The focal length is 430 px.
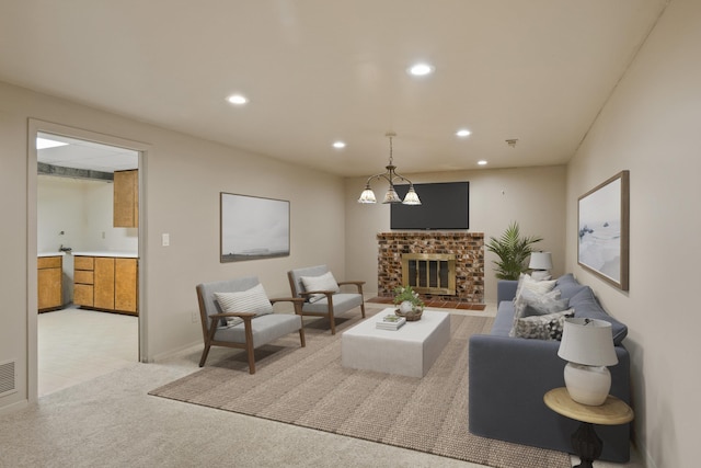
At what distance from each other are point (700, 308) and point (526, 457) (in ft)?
4.24

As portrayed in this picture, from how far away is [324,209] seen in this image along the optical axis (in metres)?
7.85

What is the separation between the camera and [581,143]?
527 centimetres

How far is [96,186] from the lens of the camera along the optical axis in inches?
306

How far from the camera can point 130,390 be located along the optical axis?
3.52 metres

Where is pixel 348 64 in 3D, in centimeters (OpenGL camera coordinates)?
(-1, 112, -283)

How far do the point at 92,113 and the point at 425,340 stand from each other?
3.56 meters

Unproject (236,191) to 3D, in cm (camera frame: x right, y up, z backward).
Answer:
(-147, 55, -552)

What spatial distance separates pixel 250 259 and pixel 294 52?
3.59 meters

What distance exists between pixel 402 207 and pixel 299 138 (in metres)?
3.53

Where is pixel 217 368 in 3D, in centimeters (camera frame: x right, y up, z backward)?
(-124, -126, -402)

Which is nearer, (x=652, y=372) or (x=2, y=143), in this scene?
(x=652, y=372)

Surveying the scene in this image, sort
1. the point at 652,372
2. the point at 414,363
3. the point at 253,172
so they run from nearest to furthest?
1. the point at 652,372
2. the point at 414,363
3. the point at 253,172

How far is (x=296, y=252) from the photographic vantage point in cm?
687

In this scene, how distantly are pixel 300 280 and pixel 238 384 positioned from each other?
215 cm

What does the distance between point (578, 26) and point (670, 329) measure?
161cm

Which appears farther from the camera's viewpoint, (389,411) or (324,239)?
(324,239)

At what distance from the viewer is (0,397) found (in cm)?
309

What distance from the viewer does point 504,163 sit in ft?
23.0

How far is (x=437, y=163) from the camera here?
6.95 metres

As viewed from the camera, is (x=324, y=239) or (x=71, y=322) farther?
(x=324, y=239)

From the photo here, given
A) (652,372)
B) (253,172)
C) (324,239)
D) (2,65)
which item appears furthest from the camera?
(324,239)

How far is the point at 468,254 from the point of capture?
771 cm
